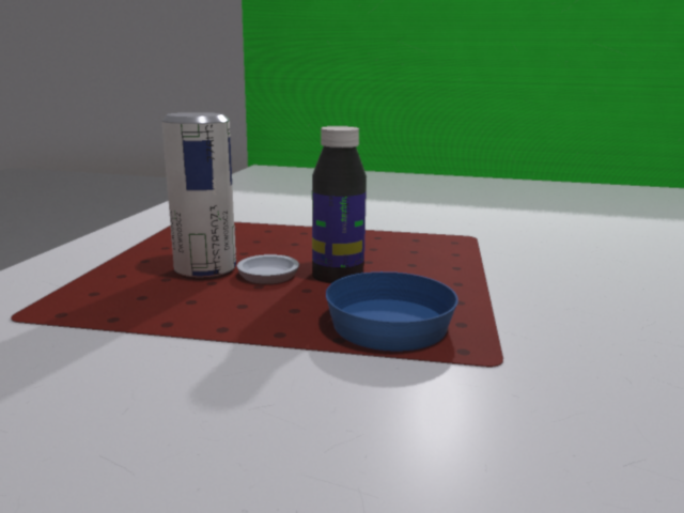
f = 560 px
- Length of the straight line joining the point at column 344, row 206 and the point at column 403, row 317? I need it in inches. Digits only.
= 4.1
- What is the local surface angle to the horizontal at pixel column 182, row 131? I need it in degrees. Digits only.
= 90
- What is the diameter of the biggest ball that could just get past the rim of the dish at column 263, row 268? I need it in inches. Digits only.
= 1.7
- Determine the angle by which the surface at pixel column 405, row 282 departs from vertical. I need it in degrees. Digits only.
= 15
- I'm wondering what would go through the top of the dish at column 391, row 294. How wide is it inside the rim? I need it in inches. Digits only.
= 3.5
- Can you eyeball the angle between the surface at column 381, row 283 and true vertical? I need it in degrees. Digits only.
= 15
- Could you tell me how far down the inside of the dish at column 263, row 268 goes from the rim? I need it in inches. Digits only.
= 0.3
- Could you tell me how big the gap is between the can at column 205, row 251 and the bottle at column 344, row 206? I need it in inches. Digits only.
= 2.7
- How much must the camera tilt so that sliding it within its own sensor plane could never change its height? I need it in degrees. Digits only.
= 72
